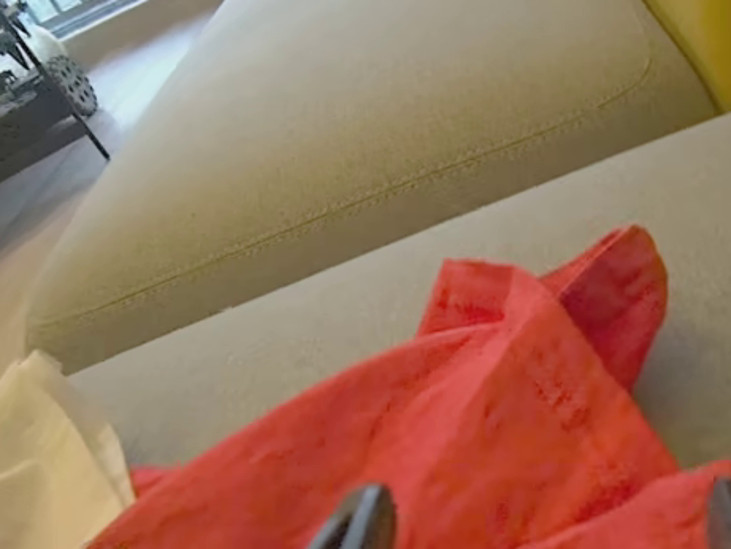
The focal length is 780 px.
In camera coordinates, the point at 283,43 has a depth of 907 mm.
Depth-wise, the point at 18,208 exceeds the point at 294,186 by 1879 mm.
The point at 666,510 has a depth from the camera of 133 mm.
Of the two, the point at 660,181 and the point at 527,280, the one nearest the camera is the point at 527,280.
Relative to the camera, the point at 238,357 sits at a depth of 358 mm.
